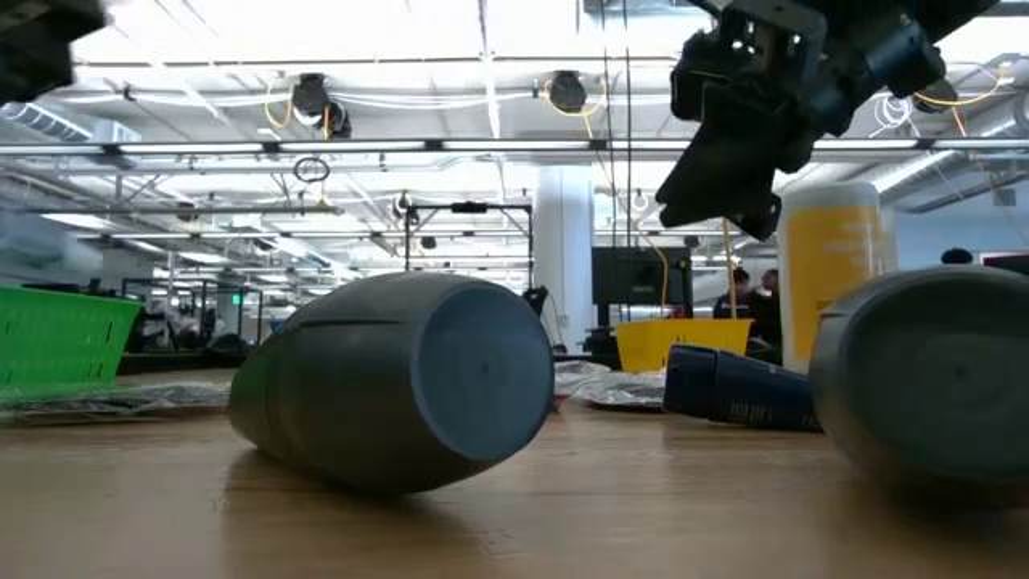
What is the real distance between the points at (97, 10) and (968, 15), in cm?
50.2
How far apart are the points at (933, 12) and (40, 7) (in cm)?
49.9
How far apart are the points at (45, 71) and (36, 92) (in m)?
0.020
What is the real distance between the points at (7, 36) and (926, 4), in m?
0.543
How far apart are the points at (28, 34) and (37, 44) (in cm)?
0.5
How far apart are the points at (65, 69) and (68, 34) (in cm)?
6.6
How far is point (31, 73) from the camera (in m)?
0.295
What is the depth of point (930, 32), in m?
0.365
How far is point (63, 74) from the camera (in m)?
0.303
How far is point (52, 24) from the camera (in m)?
0.245
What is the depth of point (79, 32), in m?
0.244
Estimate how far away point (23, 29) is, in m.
0.275
